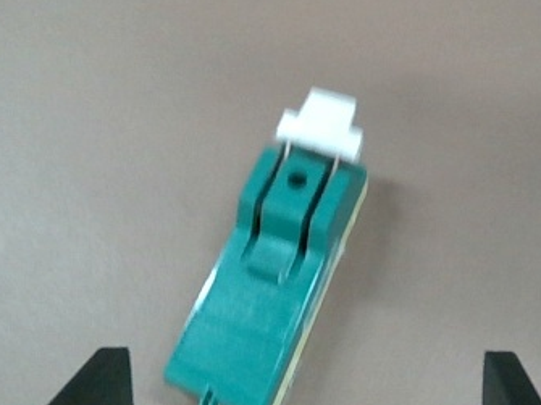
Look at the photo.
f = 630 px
**Which one is less deep in the scene, the switch near (285,273) or point (452,39)?**
The switch near (285,273) is closer.

**Tell me the distance from the viewpoint to point (13,81).**
I'd estimate 0.366 m.

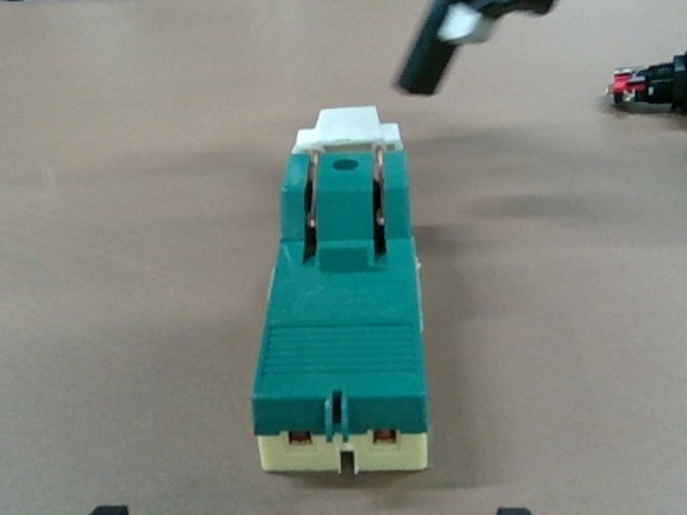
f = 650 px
**Which one is less deep in the scene, the switch near (343,320) or point (381,87)?**
The switch near (343,320) is closer.

**Tell me the distance from the viewpoint to point (259,9).**
I'd estimate 0.607 m.

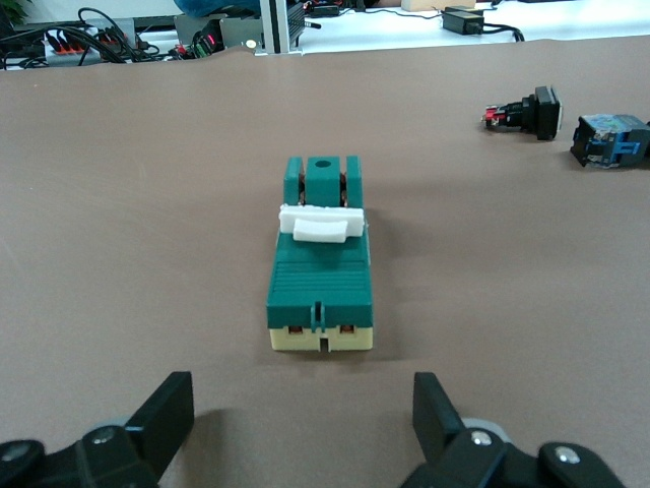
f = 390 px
**Which one is less deep in the scene, point (486,94) or the switch near (319,273)?**
The switch near (319,273) is closer.

**Tell me the distance from the viewpoint to point (587,189).**
I'd estimate 0.274 m.

